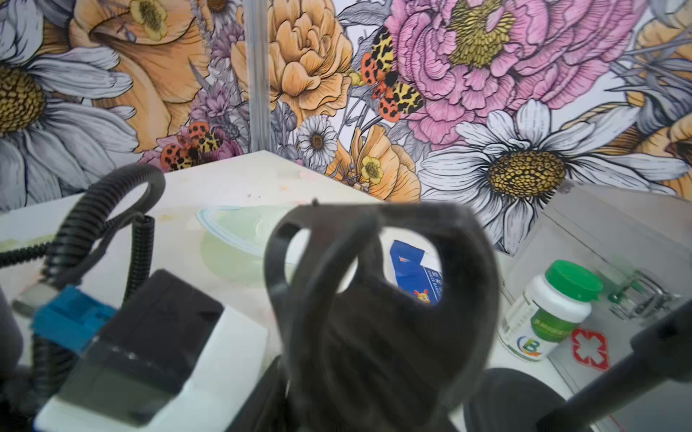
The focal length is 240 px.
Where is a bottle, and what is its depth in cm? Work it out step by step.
Position in the image: (551, 308)
Edges: (509, 348), (587, 270)
Span in the image = √((587 − 509)² + (348 − 270)²) = 110 px
Actual span ≈ 11.0 cm
Depth = focal length × actual span ÷ span in the image = 240 × 11.0 ÷ 110 = 24.0 cm
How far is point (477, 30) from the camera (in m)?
0.382
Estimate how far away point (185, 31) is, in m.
0.478
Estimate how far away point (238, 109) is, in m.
0.632
